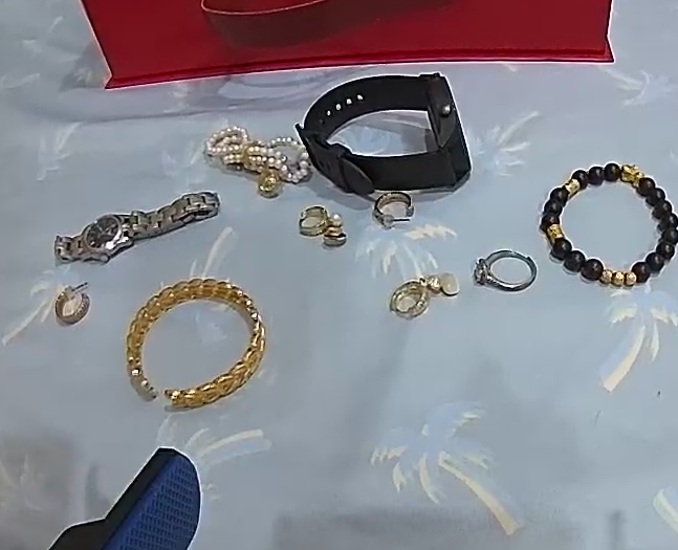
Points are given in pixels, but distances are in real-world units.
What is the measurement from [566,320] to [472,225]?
0.204ft

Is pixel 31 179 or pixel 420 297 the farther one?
pixel 31 179

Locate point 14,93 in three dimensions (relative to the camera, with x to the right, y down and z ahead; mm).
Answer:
(-256, -135, 444)

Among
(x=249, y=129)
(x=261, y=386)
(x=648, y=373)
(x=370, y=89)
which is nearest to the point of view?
(x=648, y=373)

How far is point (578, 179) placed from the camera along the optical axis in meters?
0.278

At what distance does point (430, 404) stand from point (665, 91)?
0.752ft

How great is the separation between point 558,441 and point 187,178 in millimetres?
225

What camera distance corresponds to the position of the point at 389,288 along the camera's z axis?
26.2 cm

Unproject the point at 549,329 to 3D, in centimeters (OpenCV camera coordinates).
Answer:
(7.9, 2.1, 23.6)

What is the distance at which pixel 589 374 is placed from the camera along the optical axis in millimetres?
220

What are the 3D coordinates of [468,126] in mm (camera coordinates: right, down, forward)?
(65, -76, 321)

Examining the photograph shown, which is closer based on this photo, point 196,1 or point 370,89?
point 370,89

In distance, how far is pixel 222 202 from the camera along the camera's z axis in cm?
31.4

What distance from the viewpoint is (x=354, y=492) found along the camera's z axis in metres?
0.209

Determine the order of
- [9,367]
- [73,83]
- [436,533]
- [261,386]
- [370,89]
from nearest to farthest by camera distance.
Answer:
[436,533] < [261,386] < [9,367] < [370,89] < [73,83]

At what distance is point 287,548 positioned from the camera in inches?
7.90

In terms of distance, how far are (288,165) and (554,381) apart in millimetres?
171

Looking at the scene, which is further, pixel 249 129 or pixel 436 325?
pixel 249 129

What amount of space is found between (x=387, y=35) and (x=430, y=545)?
281 millimetres

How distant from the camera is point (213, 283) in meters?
0.275

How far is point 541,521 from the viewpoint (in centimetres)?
19.0

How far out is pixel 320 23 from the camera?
330 millimetres

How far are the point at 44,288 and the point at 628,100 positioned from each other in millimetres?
319
